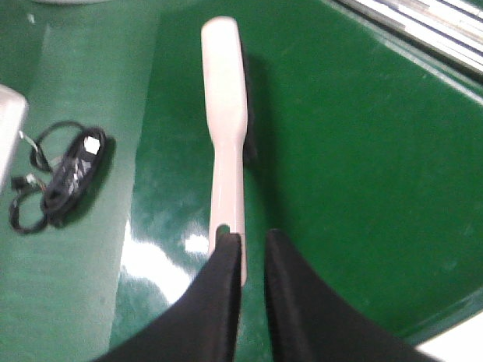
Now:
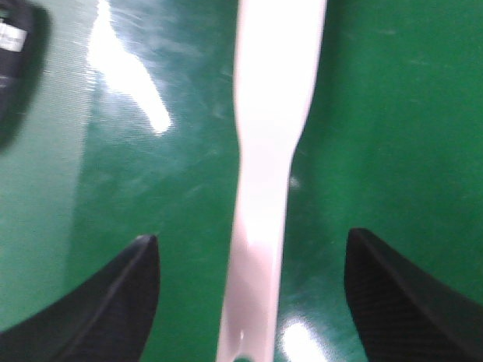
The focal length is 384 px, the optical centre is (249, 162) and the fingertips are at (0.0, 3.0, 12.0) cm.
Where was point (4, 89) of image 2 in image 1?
[87, 169]
